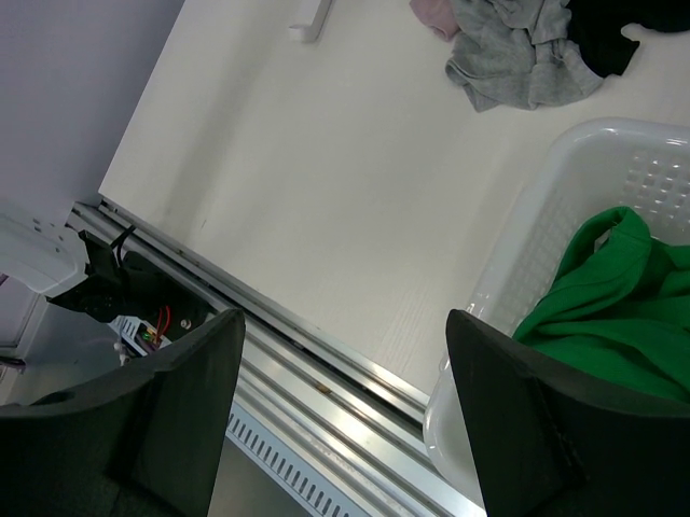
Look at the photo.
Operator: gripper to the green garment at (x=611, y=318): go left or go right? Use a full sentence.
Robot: In this image, the green garment sits on the gripper's right.
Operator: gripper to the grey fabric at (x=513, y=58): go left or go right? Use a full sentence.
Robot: In this image, the grey fabric sits on the gripper's right.
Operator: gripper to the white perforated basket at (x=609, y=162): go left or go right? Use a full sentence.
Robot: In this image, the white perforated basket sits on the gripper's right.
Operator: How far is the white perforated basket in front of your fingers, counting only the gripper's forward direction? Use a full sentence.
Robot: For the fingertips to be even with the white perforated basket, the arm must advance 15.8 cm.
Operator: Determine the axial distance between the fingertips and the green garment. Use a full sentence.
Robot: The gripper's remaining advance to be level with the green garment is 8.2 cm.
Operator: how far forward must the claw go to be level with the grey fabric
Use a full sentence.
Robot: For the fingertips to be even with the grey fabric, the arm must advance 32.5 cm.
